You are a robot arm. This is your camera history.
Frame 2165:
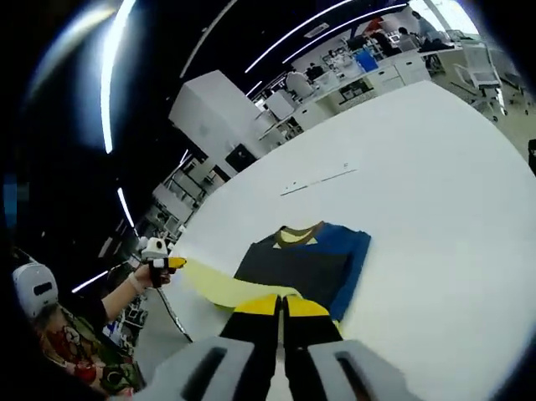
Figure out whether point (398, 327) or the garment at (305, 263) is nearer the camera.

point (398, 327)

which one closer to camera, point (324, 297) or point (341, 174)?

point (324, 297)

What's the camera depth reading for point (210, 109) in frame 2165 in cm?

241.3 cm

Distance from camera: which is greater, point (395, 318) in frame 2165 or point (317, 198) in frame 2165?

point (317, 198) in frame 2165

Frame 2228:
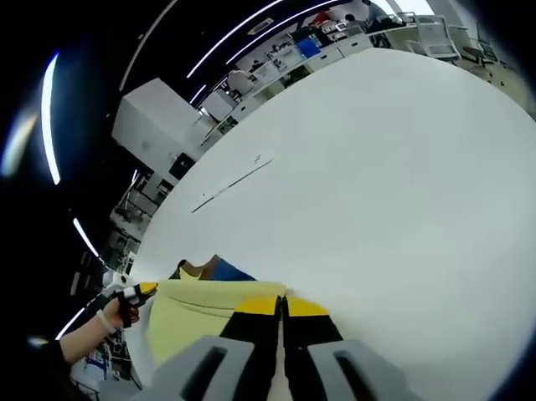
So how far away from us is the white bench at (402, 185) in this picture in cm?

11.5 cm

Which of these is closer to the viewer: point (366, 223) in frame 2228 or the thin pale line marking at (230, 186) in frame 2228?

point (366, 223) in frame 2228

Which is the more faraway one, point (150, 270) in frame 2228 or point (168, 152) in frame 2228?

point (168, 152) in frame 2228

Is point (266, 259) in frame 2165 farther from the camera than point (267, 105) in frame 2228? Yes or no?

no

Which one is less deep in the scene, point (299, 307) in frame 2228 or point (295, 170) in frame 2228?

point (299, 307) in frame 2228

